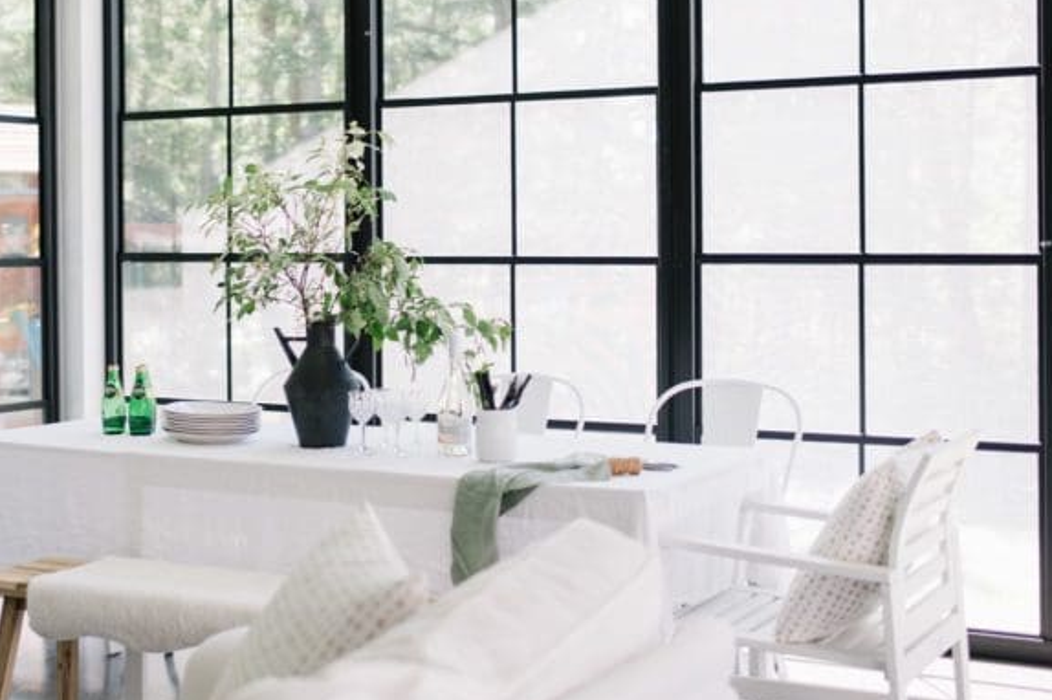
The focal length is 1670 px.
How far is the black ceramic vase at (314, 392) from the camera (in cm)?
442.6
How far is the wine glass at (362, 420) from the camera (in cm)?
447.7
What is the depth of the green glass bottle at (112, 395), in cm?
482.8
